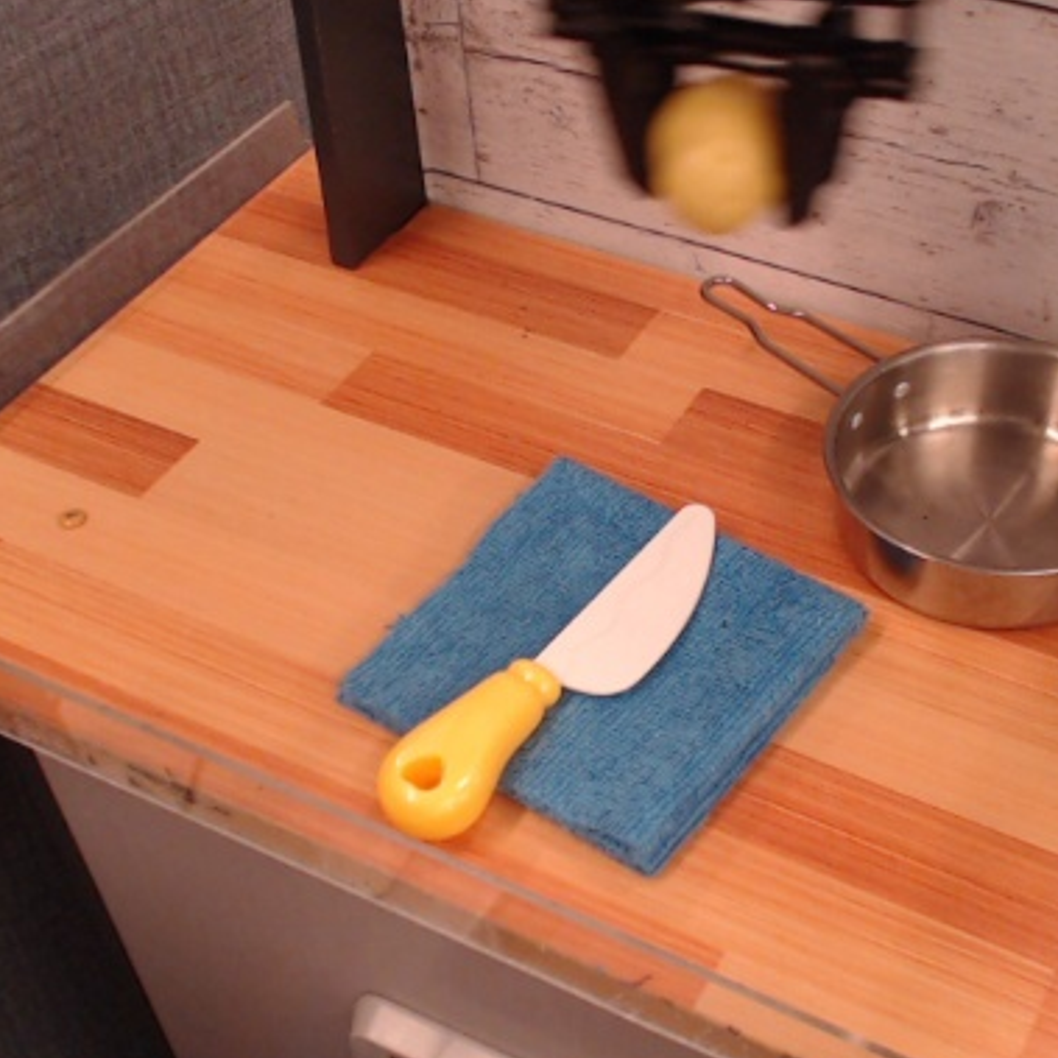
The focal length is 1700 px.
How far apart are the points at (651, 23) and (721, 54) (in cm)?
1.9
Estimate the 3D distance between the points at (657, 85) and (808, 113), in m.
0.05
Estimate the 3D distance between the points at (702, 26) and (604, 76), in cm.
2.8
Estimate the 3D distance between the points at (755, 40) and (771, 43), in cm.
0.4
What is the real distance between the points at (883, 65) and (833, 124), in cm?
1.9
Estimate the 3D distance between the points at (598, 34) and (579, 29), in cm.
1.5
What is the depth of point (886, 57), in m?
0.41
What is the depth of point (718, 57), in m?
0.43
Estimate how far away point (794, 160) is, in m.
0.43
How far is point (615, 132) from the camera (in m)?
0.45
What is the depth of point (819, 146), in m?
0.42
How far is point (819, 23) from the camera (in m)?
0.41
